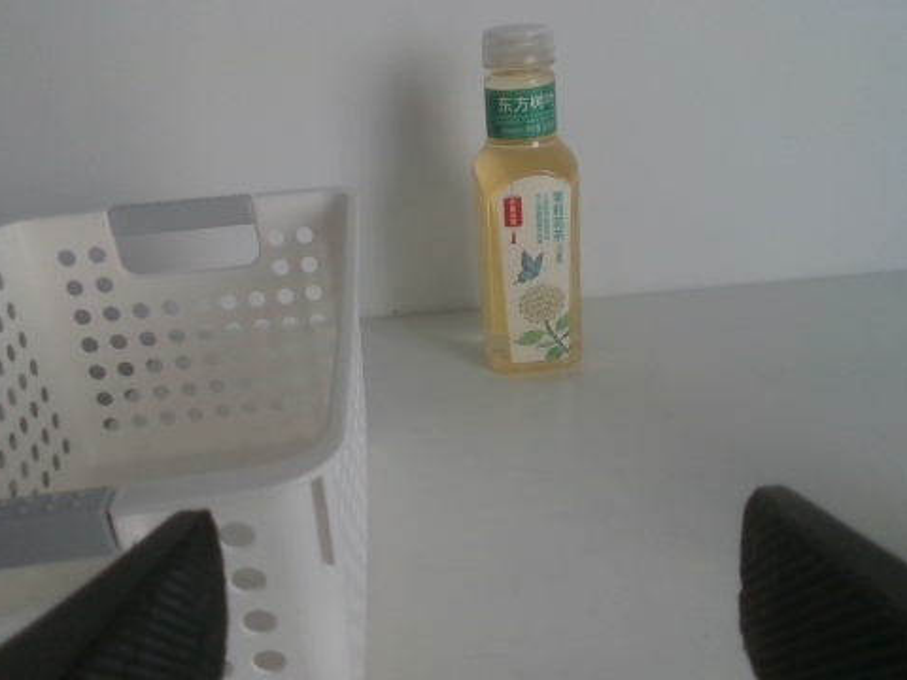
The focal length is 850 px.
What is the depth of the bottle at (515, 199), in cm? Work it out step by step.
Actual size ≈ 5.9 cm
Edge pixels: (475, 200), (577, 198)
Apparent size = sqrt((577 - 475)^2 + (200 - 198)^2) = 102 px
Distance = focal length * actual size / apparent size = 850 * 5.9 / 102 = 49.2 cm
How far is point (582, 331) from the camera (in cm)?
61.0
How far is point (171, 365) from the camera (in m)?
0.473
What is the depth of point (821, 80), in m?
0.590
